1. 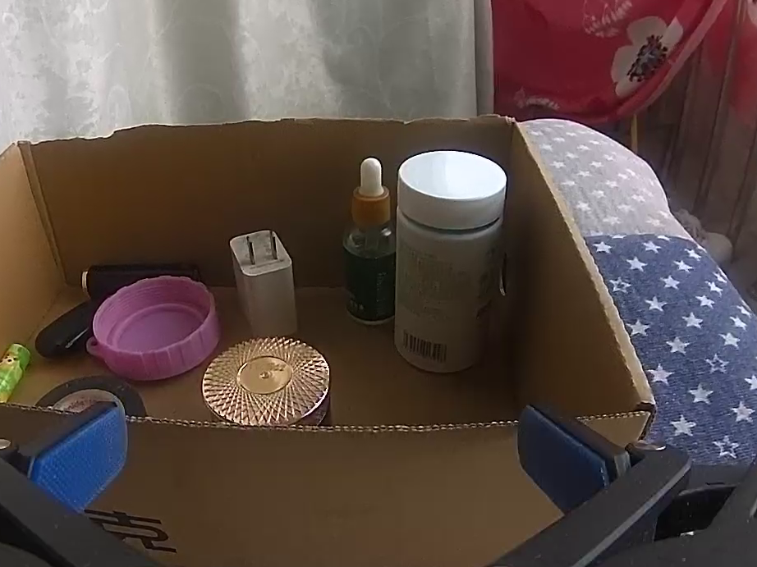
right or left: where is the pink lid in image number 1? left
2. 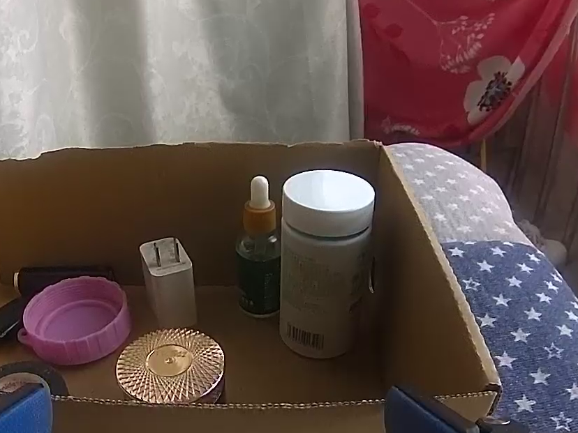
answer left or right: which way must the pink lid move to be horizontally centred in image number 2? right
